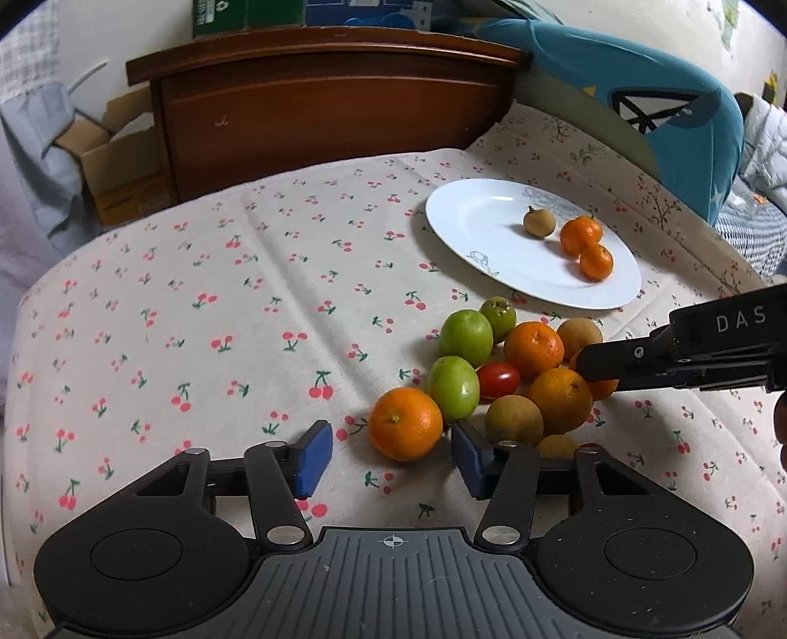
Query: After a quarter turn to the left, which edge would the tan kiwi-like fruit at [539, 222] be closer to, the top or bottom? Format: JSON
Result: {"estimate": "top"}
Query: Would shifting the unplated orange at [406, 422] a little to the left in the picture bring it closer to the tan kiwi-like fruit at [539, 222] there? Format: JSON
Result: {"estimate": "no"}
